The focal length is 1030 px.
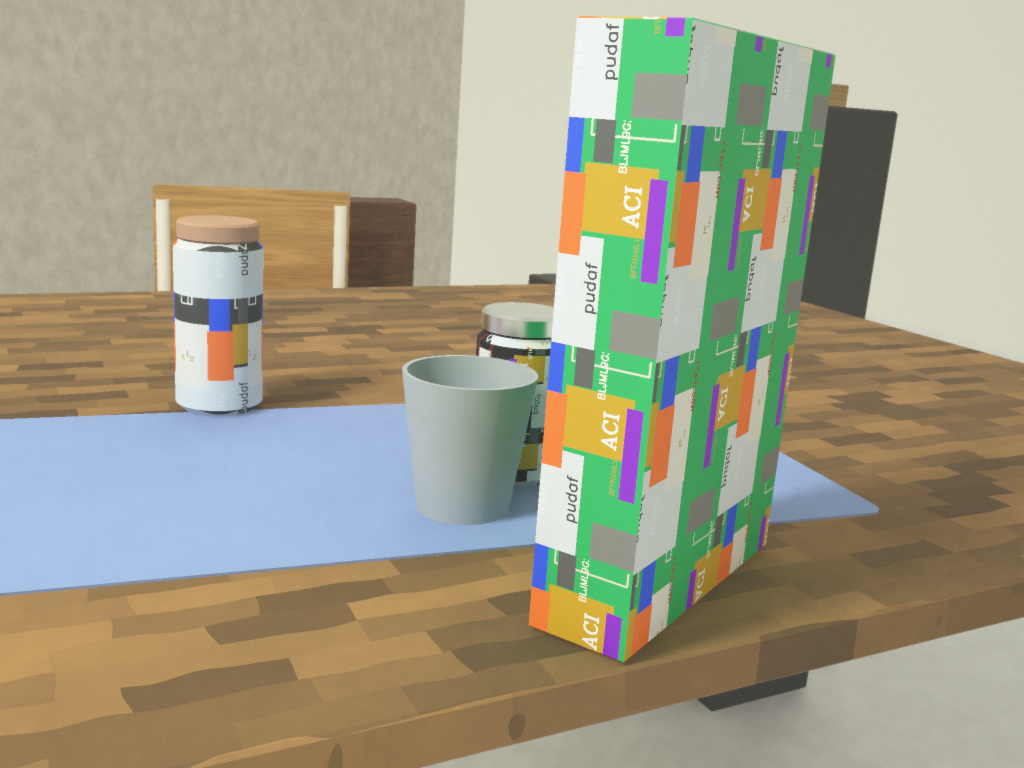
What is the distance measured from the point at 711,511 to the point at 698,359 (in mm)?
99

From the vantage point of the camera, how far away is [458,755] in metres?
0.458

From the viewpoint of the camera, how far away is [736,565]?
602 millimetres

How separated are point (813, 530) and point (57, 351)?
0.712 meters

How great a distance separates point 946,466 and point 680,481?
0.416 meters

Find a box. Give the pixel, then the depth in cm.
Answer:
(671, 317), 45.7 cm

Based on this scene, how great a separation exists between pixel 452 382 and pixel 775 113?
0.276 metres

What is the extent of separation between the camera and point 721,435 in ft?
1.765

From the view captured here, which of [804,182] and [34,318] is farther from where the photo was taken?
[34,318]

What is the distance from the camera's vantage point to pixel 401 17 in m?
4.996

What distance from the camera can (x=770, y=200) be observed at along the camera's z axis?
52.8cm

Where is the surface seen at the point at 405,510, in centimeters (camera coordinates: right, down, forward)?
(-6.8, 8.1, 65.6)

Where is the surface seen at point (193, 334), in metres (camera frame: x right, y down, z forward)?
(-0.246, -0.038, 0.795)

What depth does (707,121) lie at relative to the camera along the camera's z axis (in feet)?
1.465

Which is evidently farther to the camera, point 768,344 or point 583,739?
point 583,739

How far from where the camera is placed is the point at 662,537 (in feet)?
1.639

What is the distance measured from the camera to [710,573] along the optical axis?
567mm

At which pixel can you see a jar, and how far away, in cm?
(218, 314), 79.0 cm

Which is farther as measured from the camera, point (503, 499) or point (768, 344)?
point (503, 499)
